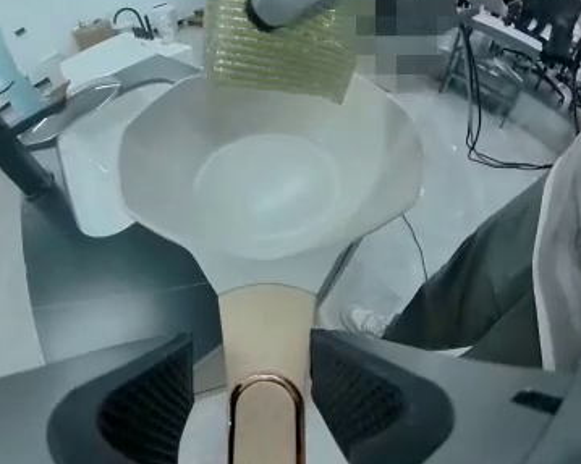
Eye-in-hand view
Question: Can you estimate how far pixel x=99, y=307 is from the scrubber at x=277, y=65? [metres] Number only.
Answer: 0.297

Question: farther from camera: pixel x=371, y=130 or the scrubber at x=277, y=65?
Answer: pixel x=371, y=130

Question: Give me the range from the camera to pixel x=330, y=261. [metres] Number only.
Answer: 0.156

Question: What's the camera depth reading for pixel x=73, y=264? [metres] Number only.
Answer: 0.240

Question: How far apart, point to point, are pixel x=460, y=162 and pixel x=432, y=55? [metres] Number only.
Answer: 1.457

Question: Is pixel x=99, y=307 further back in the scene than pixel x=432, y=55?
Answer: no

